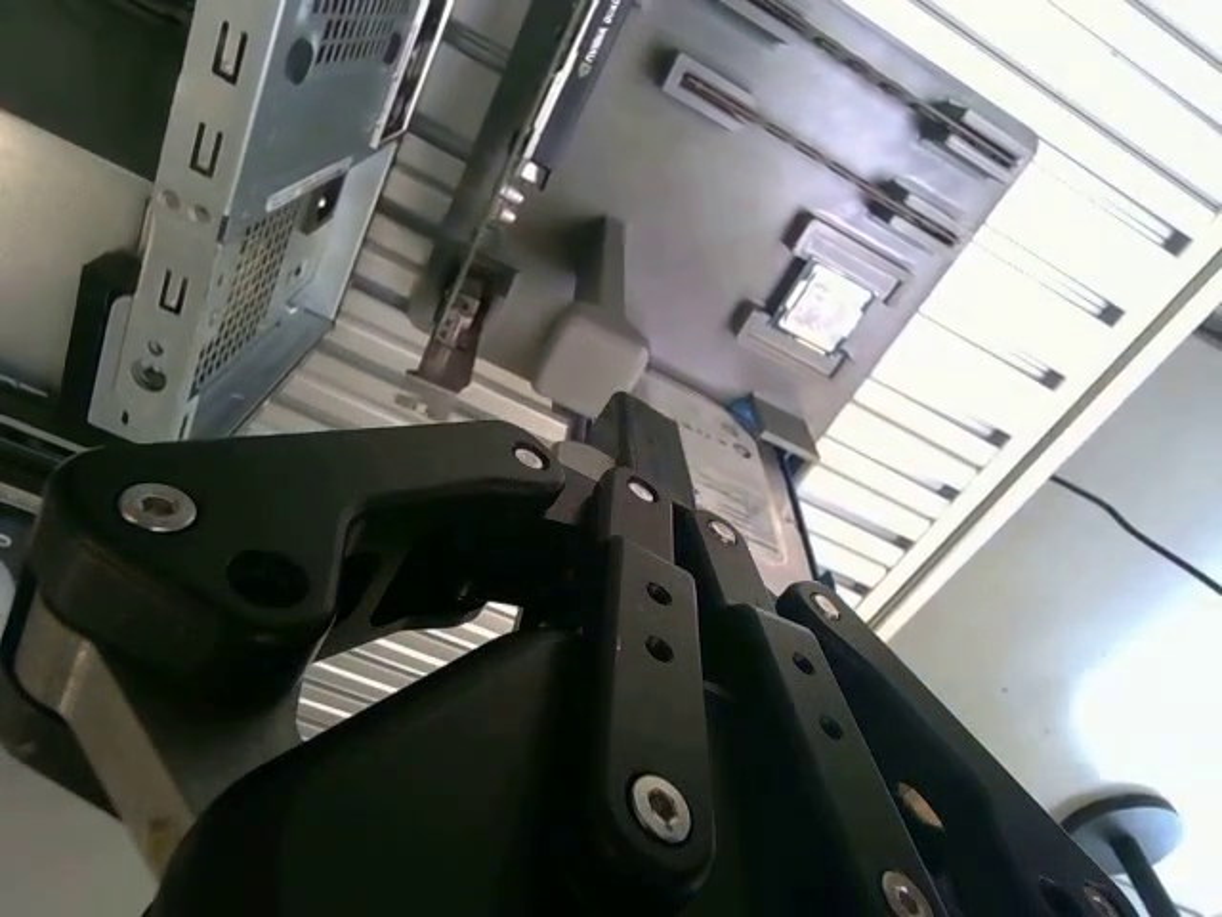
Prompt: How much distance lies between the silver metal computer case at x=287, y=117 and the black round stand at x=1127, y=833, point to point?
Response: Straight line: 97 inches.

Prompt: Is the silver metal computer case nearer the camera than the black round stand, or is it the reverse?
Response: That's the silver metal computer case.

